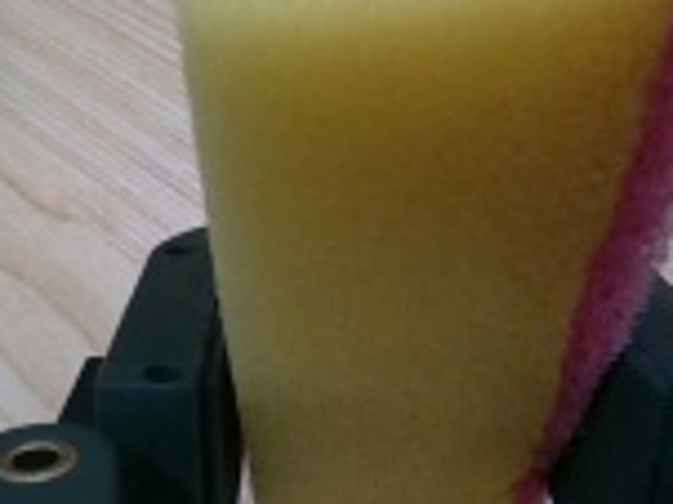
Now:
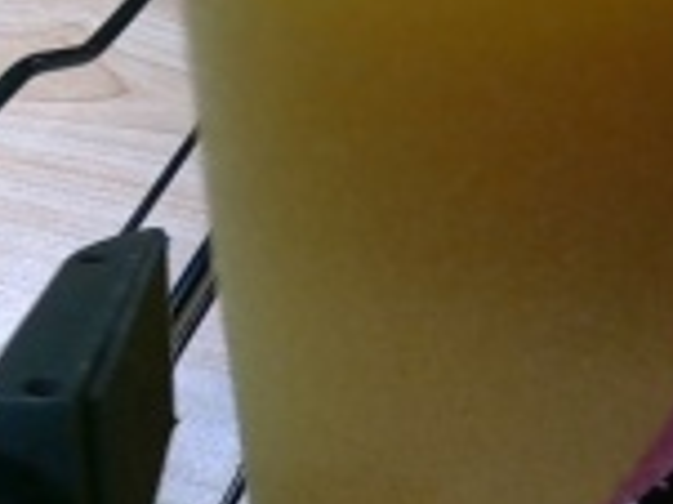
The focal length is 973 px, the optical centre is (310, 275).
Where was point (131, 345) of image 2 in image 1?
on the gripper
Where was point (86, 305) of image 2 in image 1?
on the gripper
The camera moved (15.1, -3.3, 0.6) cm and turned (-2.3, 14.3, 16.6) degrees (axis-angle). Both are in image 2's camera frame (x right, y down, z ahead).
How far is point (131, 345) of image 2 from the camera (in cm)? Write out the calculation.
In image 1: it moves with the camera, so can't triangulate
Estimated depth ≈ 8.7 cm
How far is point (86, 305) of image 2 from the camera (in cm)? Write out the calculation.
In image 1: it moves with the camera, so can't triangulate
Estimated depth ≈ 8.8 cm
